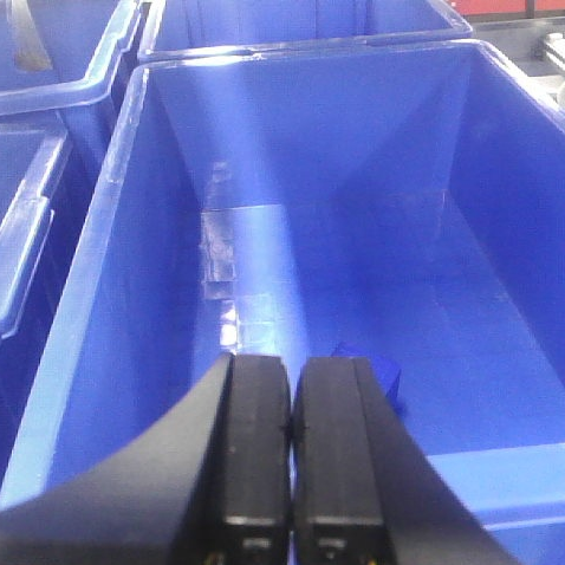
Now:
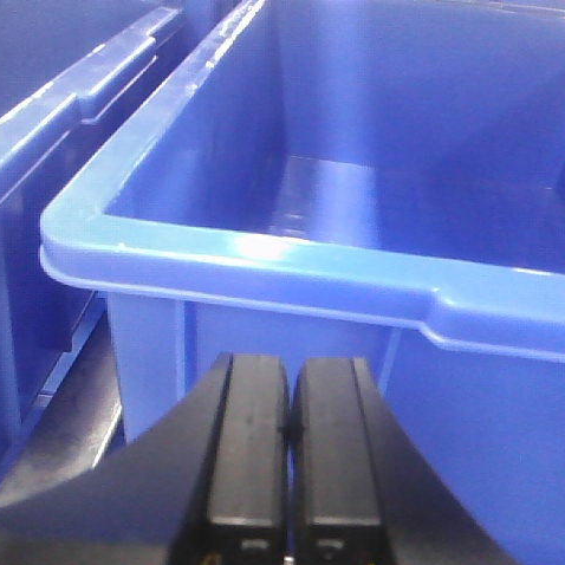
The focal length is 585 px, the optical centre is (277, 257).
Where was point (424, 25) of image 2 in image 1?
[299, 76]
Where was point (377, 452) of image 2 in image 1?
on the gripper
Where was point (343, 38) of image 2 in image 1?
[227, 101]
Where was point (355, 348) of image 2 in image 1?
hidden
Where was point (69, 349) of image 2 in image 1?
hidden
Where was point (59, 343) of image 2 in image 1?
hidden
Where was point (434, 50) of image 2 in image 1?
[313, 95]
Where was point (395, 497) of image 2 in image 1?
on the gripper
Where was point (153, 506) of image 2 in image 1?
on the gripper
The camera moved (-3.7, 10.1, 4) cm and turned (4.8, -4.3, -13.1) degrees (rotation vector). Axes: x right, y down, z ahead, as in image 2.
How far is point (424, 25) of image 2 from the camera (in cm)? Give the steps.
Match in image 1: (299, 76)
Lens distortion: small
With the camera's turn undone = (299, 76) rotated by (-4.8, 4.3, 13.1) degrees = (376, 141)
Parallax in y = 141 − 25 = 116 px
Pixels from centre = 141 − 257 = -116 px
Depth = (focal length × move down − pixels from centre × move ahead) / parallax = (585 × 10.1 − (-116) × 4) / 116 = (5908.5 − (-464)) / 116 = 6372.5 / 116 = 54.9 cm
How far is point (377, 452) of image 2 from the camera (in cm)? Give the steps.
Match in image 1: it moves with the camera, so can't triangulate
Estimated depth ≈ 8.6 cm
